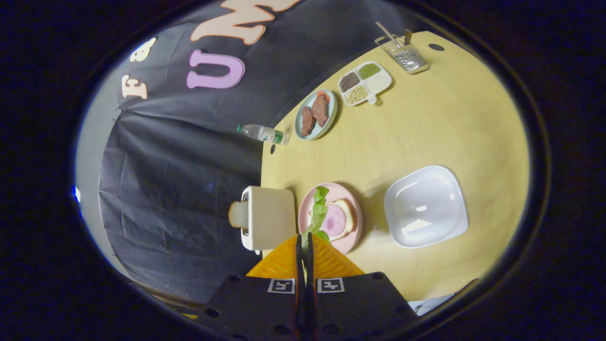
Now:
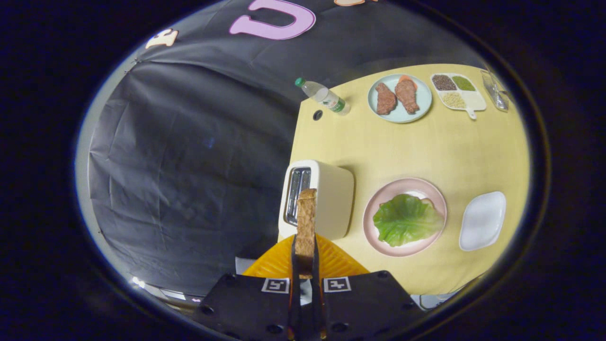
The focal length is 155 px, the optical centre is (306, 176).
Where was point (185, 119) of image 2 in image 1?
[176, 167]
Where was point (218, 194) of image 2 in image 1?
[211, 226]
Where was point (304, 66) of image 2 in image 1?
[256, 108]
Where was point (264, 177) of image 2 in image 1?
hidden
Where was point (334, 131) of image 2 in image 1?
[282, 159]
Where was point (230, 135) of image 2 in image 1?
[212, 177]
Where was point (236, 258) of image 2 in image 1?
hidden
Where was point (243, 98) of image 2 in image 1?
[217, 145]
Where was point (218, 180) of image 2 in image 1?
[209, 215]
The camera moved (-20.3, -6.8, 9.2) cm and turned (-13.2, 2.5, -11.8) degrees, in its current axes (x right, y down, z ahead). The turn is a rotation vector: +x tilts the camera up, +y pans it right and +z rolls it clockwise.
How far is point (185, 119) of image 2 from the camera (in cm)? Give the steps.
Same point in image 1: (176, 167)
Lens distortion: too large to triangulate
Estimated depth ≈ 53.1 cm
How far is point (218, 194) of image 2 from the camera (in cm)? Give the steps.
Same point in image 1: (211, 226)
Lens distortion: too large to triangulate
Estimated depth ≈ 71.2 cm
